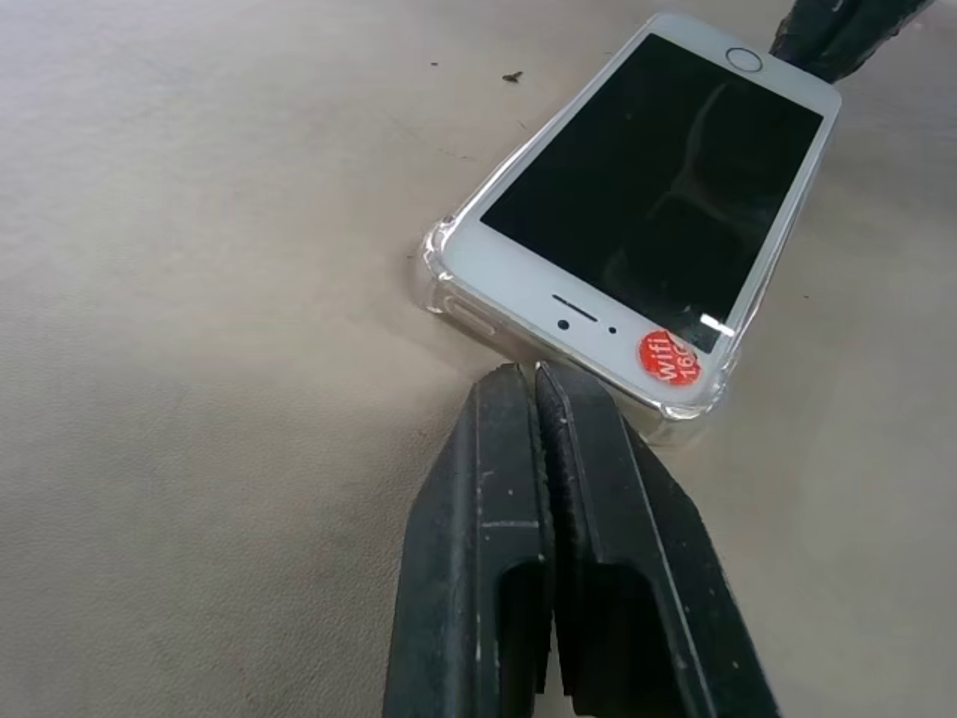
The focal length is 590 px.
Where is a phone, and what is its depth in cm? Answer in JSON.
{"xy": [619, 246], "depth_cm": 11.6}
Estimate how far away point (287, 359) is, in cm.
10.0
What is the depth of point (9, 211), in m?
0.10
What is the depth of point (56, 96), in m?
0.12
